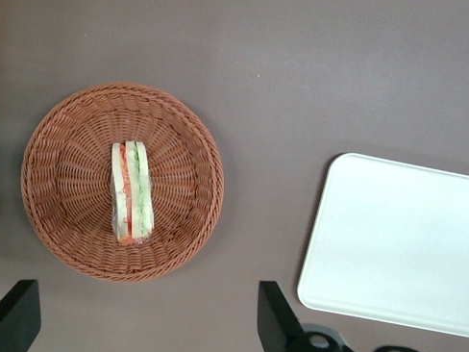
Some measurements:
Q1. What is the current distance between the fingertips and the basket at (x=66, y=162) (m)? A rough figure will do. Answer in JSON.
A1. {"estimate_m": 0.44}

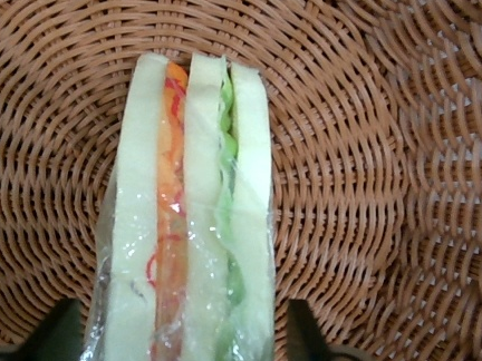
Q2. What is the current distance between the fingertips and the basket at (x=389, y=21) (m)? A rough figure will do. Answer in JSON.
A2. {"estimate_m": 0.13}

